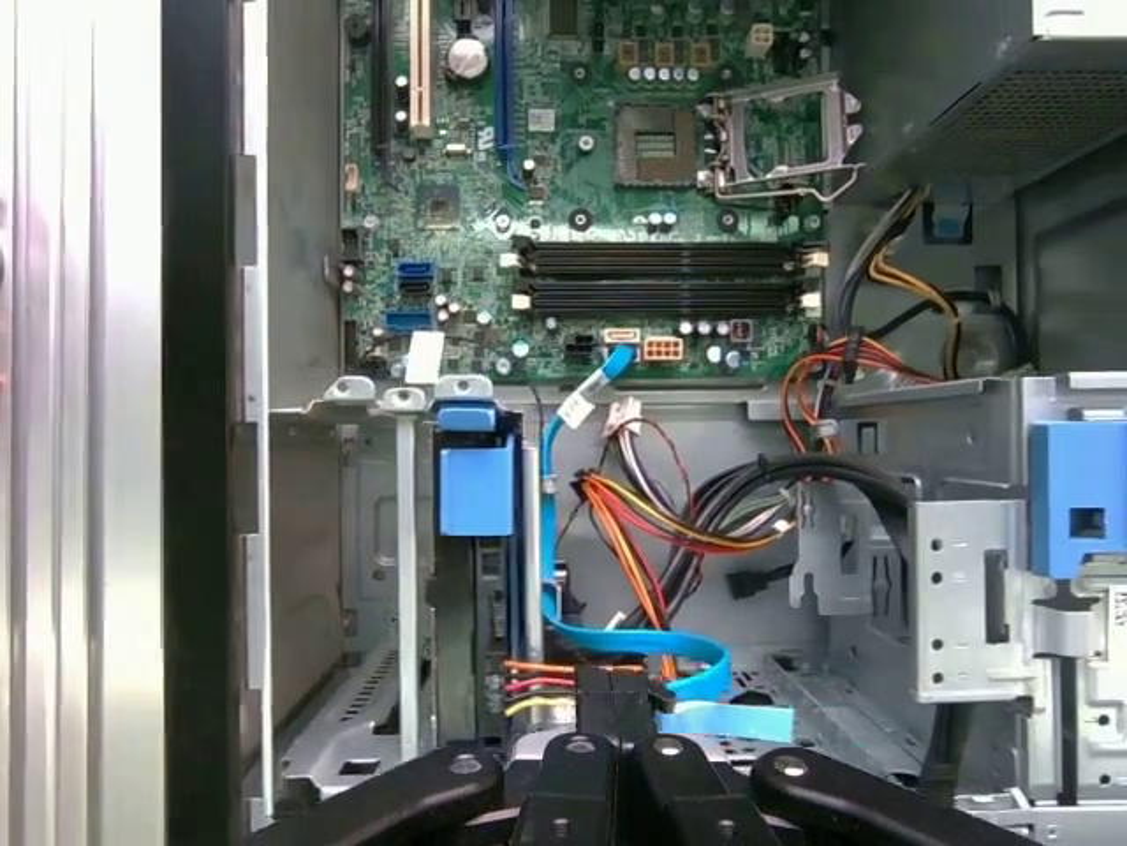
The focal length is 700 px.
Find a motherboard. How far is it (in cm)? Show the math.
Location: (581, 177)
Endpoints: (342, 192), (830, 192)
Size in pixels = 830 − 342 = 488 px
Physical size ≈ 24.4 cm
Depth = focal length × physical size ÷ size in pixels = 700 × 24.4 ÷ 488 = 35.0 cm
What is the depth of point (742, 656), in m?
0.367
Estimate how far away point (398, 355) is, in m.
0.350
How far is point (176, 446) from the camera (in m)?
0.193
